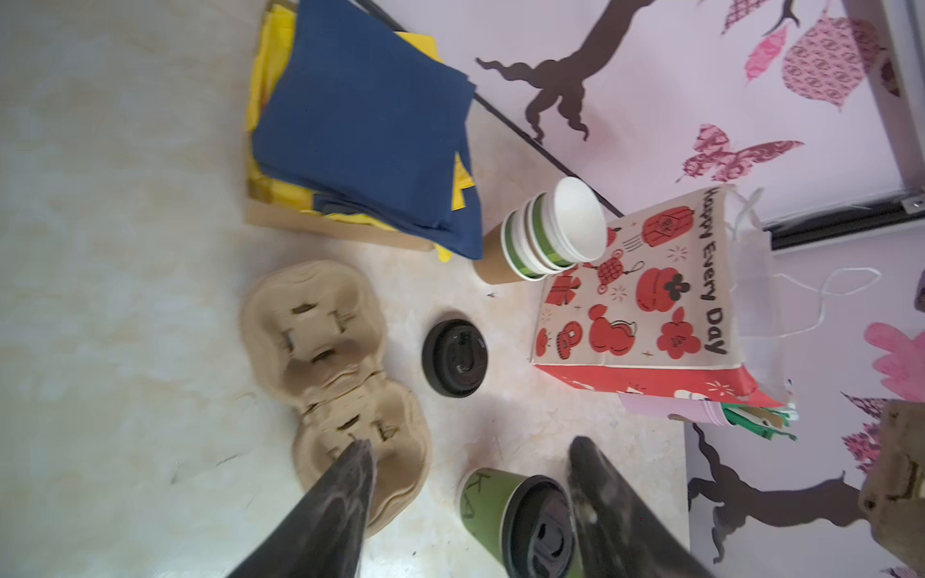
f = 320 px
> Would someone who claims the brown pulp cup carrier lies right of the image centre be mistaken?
Yes
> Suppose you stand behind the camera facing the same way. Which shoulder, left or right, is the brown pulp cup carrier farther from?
Right
